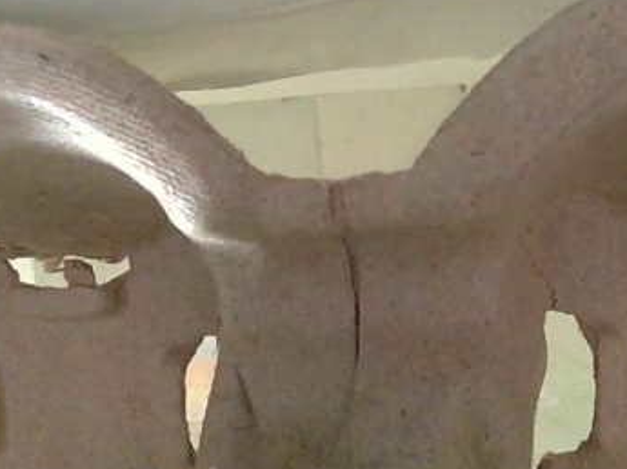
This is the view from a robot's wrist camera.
### I'm trying to tell which is farther from the camera, point <255, 408> or point <149, 291>.
Point <149, 291>

### Camera-to-pulp cup carrier at <355, 362> range?
0.067 m

### How far away from the viewer does point <373, 239> sit?
0.066 m

